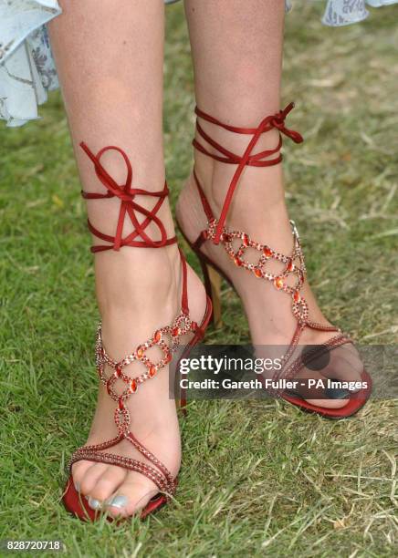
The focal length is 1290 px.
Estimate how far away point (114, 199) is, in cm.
103.7
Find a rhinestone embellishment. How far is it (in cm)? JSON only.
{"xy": [264, 260], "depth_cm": 117.4}
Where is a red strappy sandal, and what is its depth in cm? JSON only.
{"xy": [140, 354], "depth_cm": 107.3}
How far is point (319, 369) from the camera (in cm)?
117.9
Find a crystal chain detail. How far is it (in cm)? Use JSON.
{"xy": [139, 356], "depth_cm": 107.4}
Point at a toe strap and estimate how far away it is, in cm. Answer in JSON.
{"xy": [127, 465], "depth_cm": 106.9}
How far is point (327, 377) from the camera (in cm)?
117.5
